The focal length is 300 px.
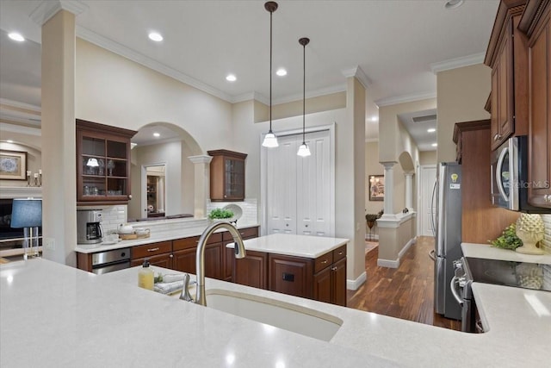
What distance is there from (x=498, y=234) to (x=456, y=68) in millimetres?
2352

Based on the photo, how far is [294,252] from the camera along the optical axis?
2678 millimetres

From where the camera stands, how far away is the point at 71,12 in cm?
285

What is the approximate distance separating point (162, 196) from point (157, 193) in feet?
0.56

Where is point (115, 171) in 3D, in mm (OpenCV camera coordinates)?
(-1888, -142, 3492)

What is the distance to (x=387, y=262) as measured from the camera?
18.6 ft

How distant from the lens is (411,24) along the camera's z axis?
3205 mm

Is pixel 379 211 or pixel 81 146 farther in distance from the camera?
pixel 379 211

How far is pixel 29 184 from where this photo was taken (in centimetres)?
635

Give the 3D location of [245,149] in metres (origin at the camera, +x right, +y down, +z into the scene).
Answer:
(-0.54, -0.63, 5.42)

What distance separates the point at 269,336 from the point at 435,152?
10.7 m

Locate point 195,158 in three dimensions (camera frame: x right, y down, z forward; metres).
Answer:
(-1.35, -0.44, 5.01)

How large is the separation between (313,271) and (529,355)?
5.94 ft

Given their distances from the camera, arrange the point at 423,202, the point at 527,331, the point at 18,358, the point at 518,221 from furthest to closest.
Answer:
the point at 423,202 > the point at 518,221 > the point at 527,331 > the point at 18,358

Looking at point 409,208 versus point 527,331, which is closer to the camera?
point 527,331

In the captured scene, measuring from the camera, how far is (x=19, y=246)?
6.04m

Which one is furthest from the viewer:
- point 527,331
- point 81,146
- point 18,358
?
point 81,146

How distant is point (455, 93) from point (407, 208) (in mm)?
4394

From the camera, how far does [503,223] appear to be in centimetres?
287

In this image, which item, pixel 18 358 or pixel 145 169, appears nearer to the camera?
pixel 18 358

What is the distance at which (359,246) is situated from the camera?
4.54 m

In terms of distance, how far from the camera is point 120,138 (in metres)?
3.50

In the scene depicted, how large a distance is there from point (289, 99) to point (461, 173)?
126 inches
